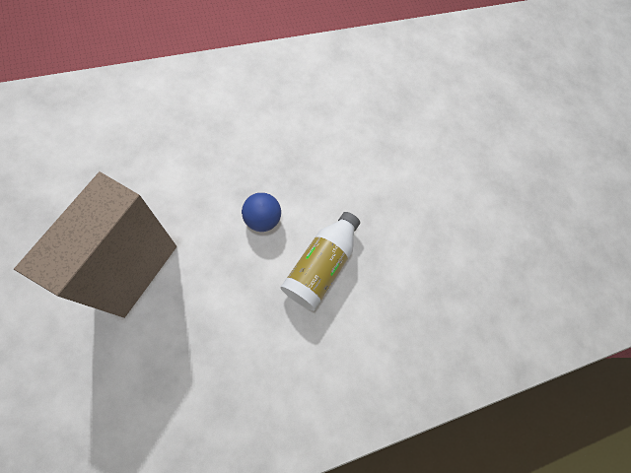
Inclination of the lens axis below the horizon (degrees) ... 71
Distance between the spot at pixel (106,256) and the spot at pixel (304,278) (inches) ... 9.2
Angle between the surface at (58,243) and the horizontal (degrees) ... 0
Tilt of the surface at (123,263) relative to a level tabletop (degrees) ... 90
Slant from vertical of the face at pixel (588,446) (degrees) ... 0
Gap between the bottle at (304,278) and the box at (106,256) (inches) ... 6.3
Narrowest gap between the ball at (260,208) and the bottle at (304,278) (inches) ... 2.2
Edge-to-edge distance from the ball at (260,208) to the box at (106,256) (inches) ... 3.9
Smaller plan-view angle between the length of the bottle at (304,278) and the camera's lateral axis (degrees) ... 57
